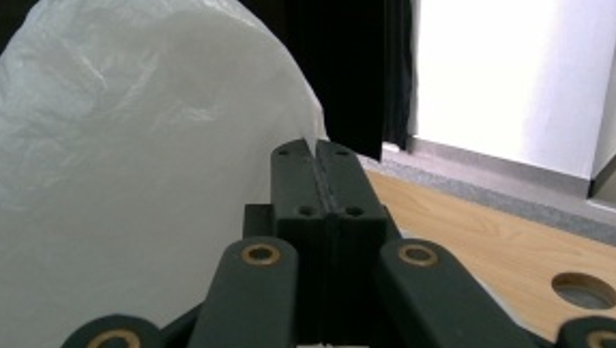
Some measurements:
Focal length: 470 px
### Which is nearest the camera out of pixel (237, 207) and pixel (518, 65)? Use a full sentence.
When pixel (237, 207) and pixel (518, 65) are compared by distance to the camera, the closer is pixel (237, 207).

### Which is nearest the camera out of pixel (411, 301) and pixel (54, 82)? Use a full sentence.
When pixel (411, 301) and pixel (54, 82) are compared by distance to the camera, the closer is pixel (411, 301).

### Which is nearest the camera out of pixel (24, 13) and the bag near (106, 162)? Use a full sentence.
When pixel (24, 13) and the bag near (106, 162) are compared by distance to the camera, the closer is the bag near (106, 162).

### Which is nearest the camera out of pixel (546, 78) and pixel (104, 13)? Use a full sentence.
When pixel (546, 78) and pixel (104, 13) are compared by distance to the camera, the closer is pixel (104, 13).

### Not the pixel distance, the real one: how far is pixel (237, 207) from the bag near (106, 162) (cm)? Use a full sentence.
The distance separating pixel (237, 207) and the bag near (106, 162) is roughly 3.9 centimetres.

